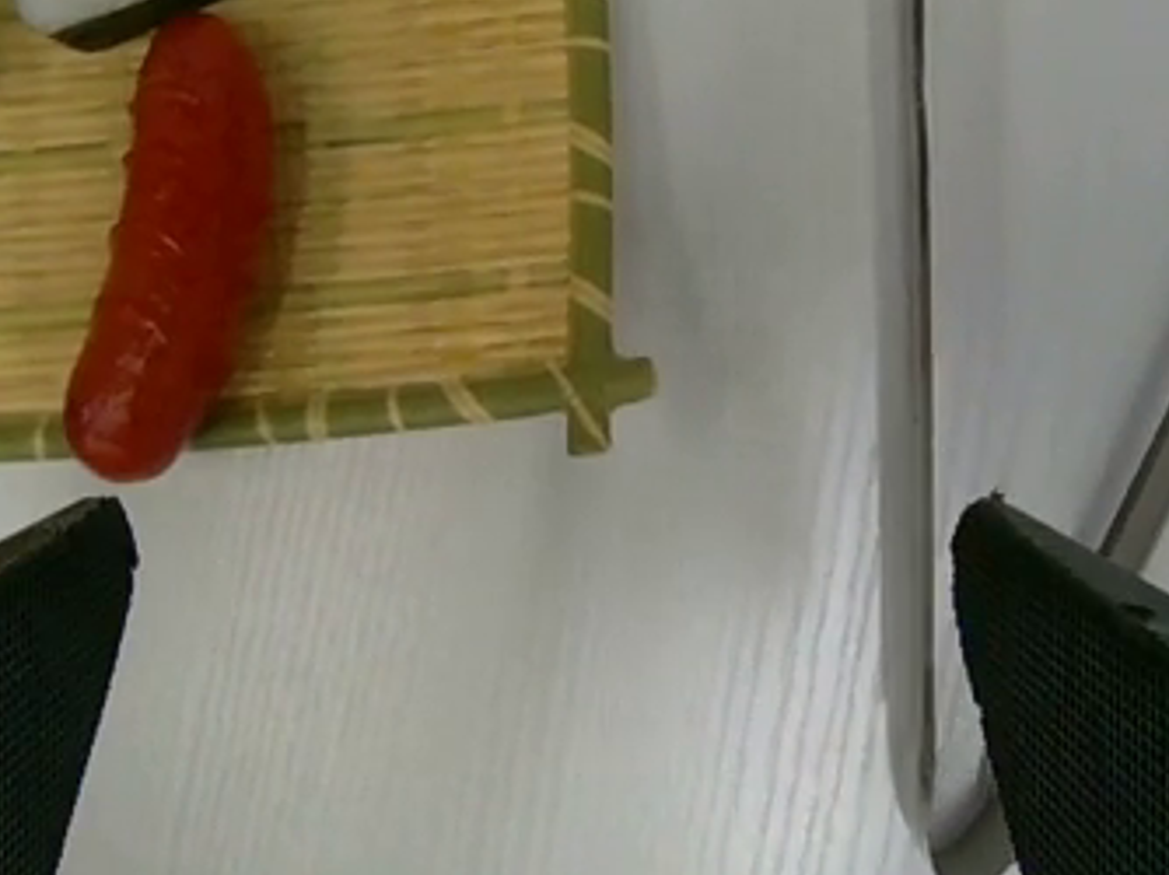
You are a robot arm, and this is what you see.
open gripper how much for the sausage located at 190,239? Maybe 2.8 centimetres.
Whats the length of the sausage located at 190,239 It's about 9.1 centimetres long.
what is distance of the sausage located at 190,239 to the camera Estimated at 26.3 centimetres.
